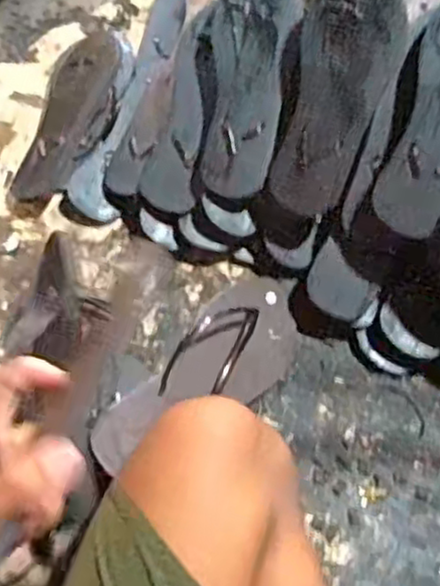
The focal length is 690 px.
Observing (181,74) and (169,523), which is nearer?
(169,523)

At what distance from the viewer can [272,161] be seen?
0.691m

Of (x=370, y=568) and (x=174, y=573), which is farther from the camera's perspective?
(x=370, y=568)

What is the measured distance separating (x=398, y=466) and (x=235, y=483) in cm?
24.0

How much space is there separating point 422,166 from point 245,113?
19.2 cm

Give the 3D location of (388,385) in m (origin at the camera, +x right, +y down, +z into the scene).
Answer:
(0.164, 0.088, 0.689)

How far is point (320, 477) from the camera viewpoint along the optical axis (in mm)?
661

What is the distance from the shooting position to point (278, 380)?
689 mm

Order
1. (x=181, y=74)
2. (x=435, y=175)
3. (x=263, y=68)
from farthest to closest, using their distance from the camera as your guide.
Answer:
1. (x=181, y=74)
2. (x=263, y=68)
3. (x=435, y=175)

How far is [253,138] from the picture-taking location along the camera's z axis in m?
0.693

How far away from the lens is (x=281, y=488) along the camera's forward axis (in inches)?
19.56

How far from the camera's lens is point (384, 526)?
25.24 inches

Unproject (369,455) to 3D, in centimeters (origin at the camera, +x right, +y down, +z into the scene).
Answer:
(13.9, 14.8, 66.4)

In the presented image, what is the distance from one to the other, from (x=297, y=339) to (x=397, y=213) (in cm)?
16.7

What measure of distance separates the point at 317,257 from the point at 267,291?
0.228ft

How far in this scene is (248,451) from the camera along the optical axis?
0.493m

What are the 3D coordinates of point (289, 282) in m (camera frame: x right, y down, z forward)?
(0.075, -0.012, 0.740)

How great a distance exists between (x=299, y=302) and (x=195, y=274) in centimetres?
11.7

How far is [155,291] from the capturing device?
74.2cm

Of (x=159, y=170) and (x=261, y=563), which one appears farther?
(x=159, y=170)

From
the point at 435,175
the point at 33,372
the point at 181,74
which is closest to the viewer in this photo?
the point at 33,372

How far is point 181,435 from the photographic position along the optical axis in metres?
0.486

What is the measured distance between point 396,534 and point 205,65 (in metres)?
0.501
